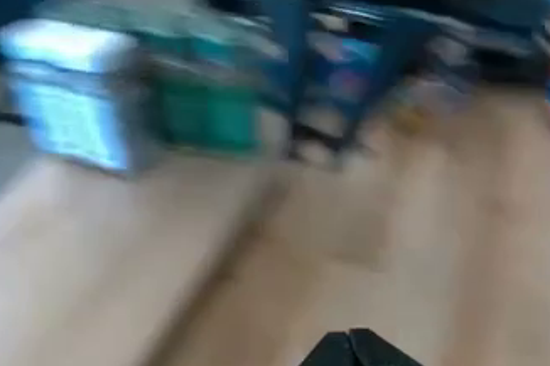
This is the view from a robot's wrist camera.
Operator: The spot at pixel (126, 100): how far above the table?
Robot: 113 mm
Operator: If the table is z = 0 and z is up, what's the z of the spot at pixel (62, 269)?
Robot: 45 mm
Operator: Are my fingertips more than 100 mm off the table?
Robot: Yes
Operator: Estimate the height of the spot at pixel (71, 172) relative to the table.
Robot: 47 mm
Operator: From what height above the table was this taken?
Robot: 320 mm
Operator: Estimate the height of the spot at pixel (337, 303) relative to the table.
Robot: 0 mm
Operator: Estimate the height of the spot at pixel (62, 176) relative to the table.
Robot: 46 mm
